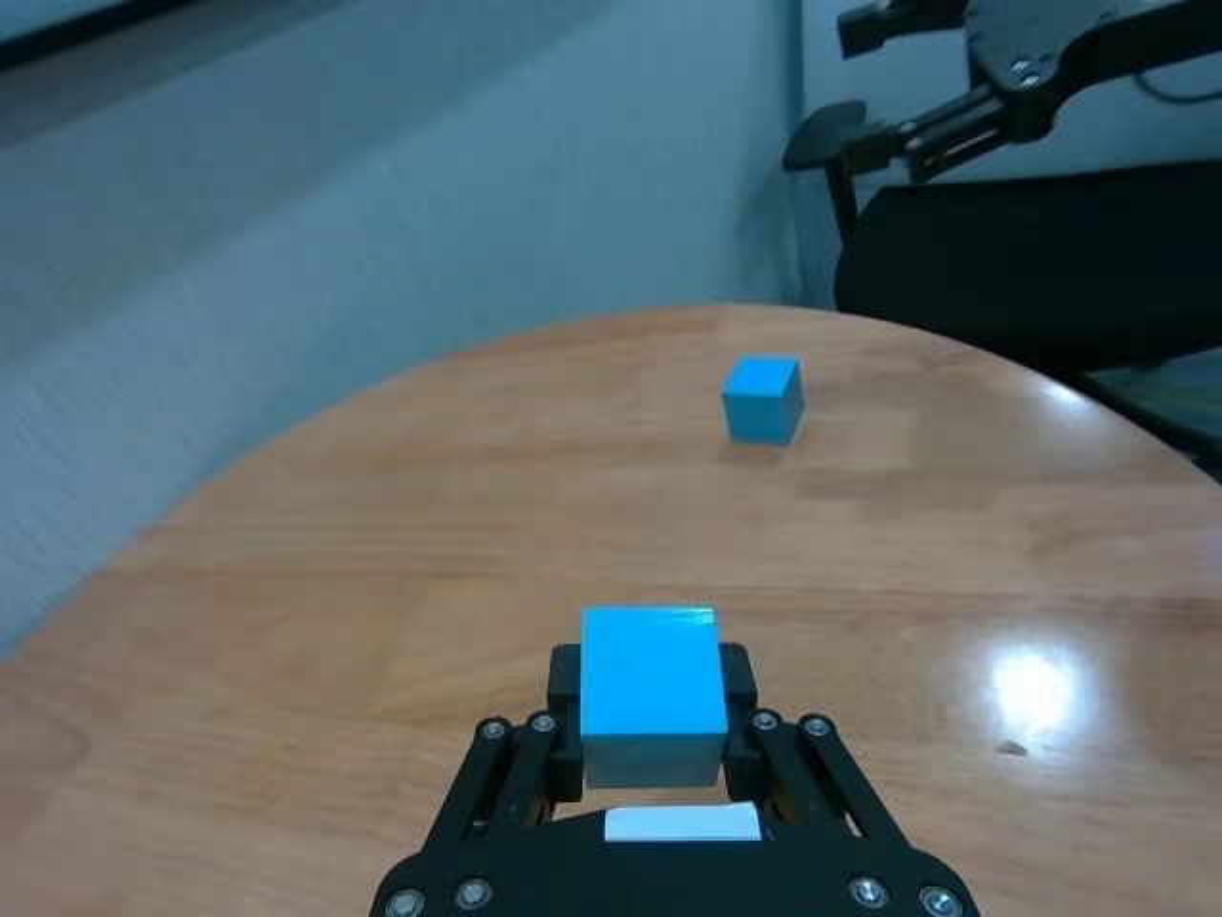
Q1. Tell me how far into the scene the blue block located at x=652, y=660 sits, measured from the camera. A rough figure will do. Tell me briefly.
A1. 15 centimetres, roughly.

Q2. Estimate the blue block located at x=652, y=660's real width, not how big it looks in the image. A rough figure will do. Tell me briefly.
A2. roughly 3 centimetres

